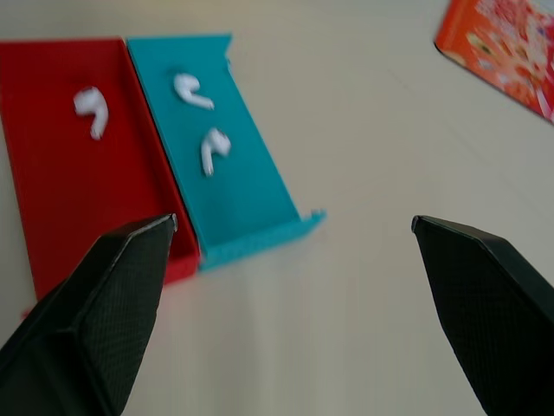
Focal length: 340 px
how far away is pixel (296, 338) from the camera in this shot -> 20.4 cm.
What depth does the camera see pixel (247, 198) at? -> 23.9 cm.
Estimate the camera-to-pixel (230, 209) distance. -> 23.1 cm.
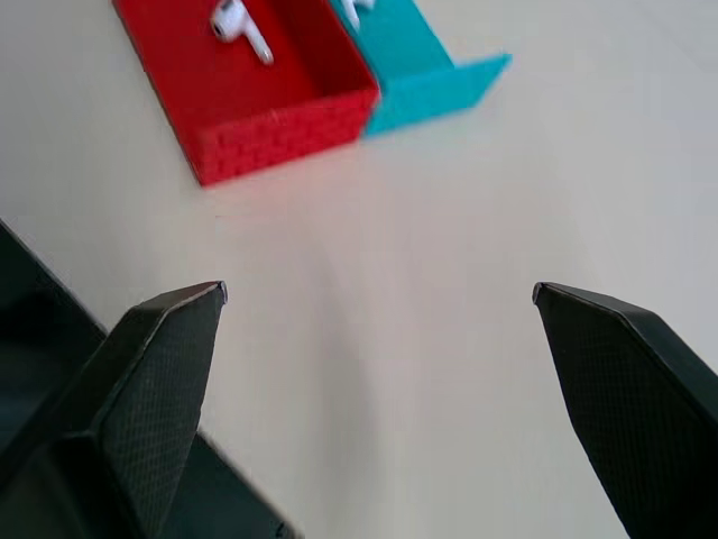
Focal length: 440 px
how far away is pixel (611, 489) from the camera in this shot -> 7.2 cm.
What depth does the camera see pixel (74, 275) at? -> 16.0 cm.
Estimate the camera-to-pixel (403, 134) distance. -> 22.8 cm.
